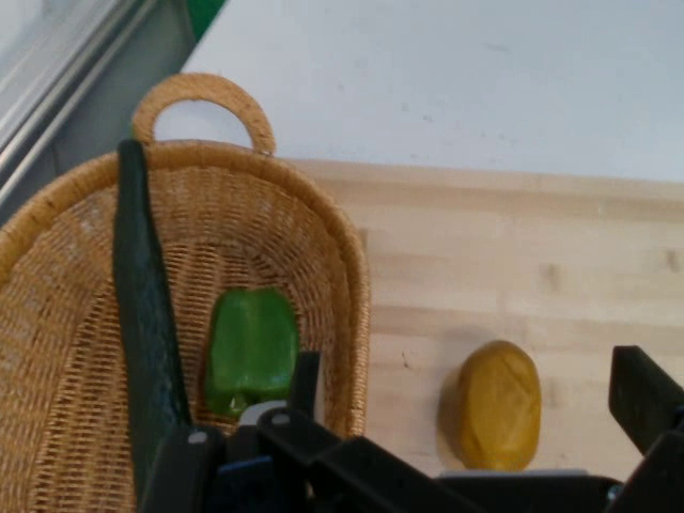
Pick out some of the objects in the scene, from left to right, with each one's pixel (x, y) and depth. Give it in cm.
- green cucumber: [157, 401], 40.2 cm
- wicker basket: [226, 217], 52.2 cm
- green bell pepper: [253, 348], 40.9 cm
- yellow potato: [498, 391], 41.1 cm

